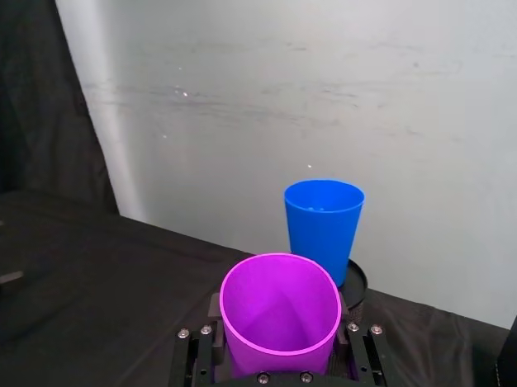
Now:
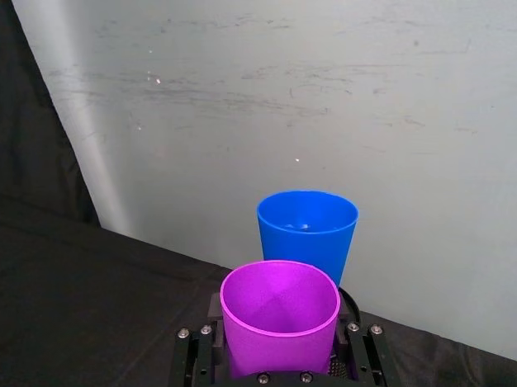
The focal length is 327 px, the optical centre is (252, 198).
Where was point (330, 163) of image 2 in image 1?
[340, 169]
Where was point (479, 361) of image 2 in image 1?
[468, 327]
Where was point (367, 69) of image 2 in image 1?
[374, 86]
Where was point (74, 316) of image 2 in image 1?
[120, 286]
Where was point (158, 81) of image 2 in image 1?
[185, 94]
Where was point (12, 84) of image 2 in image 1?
[56, 94]
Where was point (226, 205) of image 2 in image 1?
[242, 208]
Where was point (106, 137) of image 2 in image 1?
[133, 144]
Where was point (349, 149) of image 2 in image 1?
[357, 157]
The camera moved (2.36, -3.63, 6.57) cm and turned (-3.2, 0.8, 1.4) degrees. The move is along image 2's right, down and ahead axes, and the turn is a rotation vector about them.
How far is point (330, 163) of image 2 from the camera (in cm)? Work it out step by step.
Same point in image 1: (340, 169)
Lens distortion: small
With the camera's turn undone = (340, 169) rotated by (3.2, -0.8, -1.4) degrees = (335, 149)
Shift in y = 149 − 163 = -14 px
Pixels from centre = 149 − 198 = -49 px
Depth = (focal length × move down − pixels from centre × move ahead) ÷ shift = (327 × (-3.63) − (-49) × 6.57) ÷ (-14) = (-1187.01 − (-321.93)) ÷ (-14) = -865.08 ÷ (-14) = 61.8 cm
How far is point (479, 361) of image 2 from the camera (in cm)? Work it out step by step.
Same point in image 1: (468, 327)
Lens distortion: small
With the camera's turn undone = (468, 327) rotated by (3.2, -0.8, -1.4) degrees = (460, 300)
Shift in y = 300 − 361 = -61 px
Pixels from centre = 300 − 198 = 102 px
Depth = (focal length × move down − pixels from centre × move ahead) ÷ shift = (327 × (-3.63) − 102 × 6.57) ÷ (-61) = (-1187.01 − 670.14) ÷ (-61) = -1857.15 ÷ (-61) = 30.4 cm
